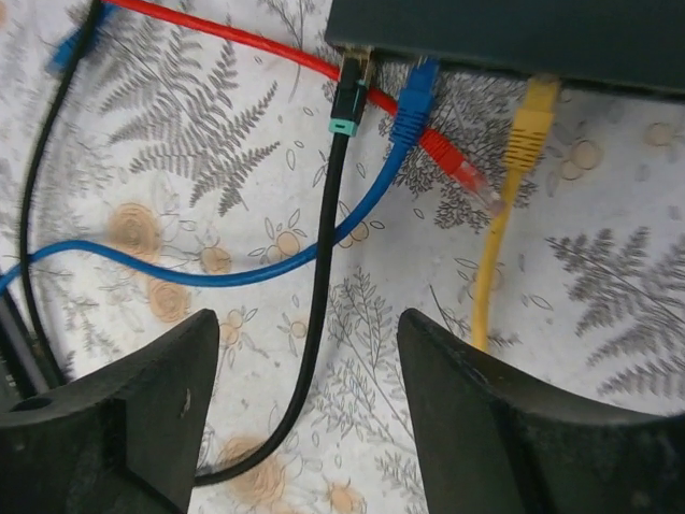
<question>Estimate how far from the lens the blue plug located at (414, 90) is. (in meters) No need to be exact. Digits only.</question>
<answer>0.19</answer>
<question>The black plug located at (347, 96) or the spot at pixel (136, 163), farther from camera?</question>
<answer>spot at pixel (136, 163)</answer>
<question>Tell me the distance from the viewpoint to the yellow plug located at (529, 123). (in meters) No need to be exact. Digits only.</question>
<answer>0.18</answer>
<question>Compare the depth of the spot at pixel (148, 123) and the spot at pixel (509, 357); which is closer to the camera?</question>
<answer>spot at pixel (509, 357)</answer>
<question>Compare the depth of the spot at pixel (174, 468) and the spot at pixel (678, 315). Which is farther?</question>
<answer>spot at pixel (678, 315)</answer>
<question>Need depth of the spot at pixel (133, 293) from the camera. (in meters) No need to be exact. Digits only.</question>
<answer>0.26</answer>
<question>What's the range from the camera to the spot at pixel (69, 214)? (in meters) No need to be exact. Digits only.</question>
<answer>0.27</answer>
